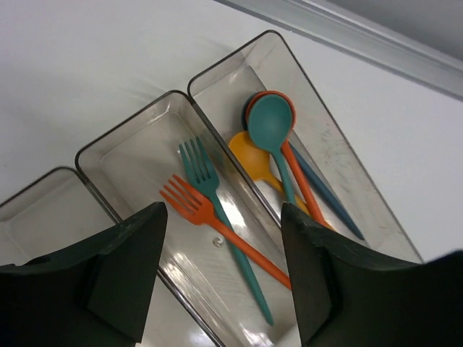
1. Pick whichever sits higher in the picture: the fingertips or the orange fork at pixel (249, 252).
The fingertips.
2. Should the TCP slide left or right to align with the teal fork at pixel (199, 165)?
Left.
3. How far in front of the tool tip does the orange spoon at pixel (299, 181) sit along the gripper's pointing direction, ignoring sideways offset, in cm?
~7.0 cm.
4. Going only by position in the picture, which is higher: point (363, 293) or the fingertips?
The fingertips.
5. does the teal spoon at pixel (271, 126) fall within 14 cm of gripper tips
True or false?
True.
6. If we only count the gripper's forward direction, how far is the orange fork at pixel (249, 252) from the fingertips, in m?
~0.021 m.
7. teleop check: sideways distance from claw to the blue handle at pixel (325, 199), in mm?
Right 92 mm.
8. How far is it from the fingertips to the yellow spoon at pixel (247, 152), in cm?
~9.3 cm.
